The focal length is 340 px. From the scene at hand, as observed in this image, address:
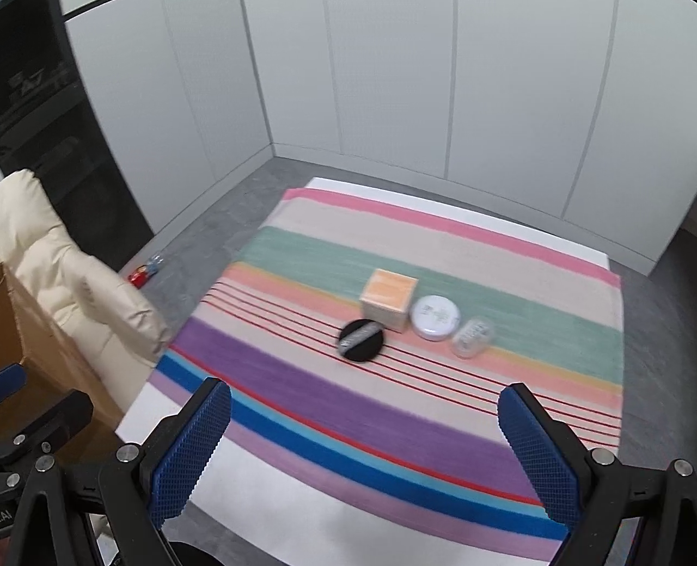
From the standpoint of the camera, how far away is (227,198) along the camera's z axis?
1.434 meters

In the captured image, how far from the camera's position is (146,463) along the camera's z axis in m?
0.062

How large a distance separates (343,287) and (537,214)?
989 mm

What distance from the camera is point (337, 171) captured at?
4.820ft

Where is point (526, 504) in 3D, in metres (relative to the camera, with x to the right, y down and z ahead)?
(0.172, 0.217, 0.241)

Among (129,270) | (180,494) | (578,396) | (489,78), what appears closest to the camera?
(180,494)

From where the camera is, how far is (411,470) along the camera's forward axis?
285mm

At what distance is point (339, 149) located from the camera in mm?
1391

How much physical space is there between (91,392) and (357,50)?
123.2 cm

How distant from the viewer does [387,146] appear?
125.2cm

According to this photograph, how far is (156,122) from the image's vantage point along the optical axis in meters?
0.996

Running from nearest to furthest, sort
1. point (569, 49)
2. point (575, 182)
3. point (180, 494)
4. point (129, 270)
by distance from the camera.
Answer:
1. point (180, 494)
2. point (569, 49)
3. point (575, 182)
4. point (129, 270)

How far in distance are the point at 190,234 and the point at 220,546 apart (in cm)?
115.9

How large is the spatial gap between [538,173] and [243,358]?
107.4 cm

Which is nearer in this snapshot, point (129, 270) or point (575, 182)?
point (575, 182)

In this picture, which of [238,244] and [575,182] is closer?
[575,182]

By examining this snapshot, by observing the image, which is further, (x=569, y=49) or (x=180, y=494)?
(x=569, y=49)

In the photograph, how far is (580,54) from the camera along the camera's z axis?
0.602 metres

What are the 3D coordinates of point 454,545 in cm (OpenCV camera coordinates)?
(9.6, 24.4, 22.9)

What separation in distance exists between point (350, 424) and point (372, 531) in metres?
0.115

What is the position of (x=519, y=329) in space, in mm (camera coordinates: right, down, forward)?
(209, 57, 371)

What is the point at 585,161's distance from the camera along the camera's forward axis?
2.718 feet

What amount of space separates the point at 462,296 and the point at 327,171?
1.214 m
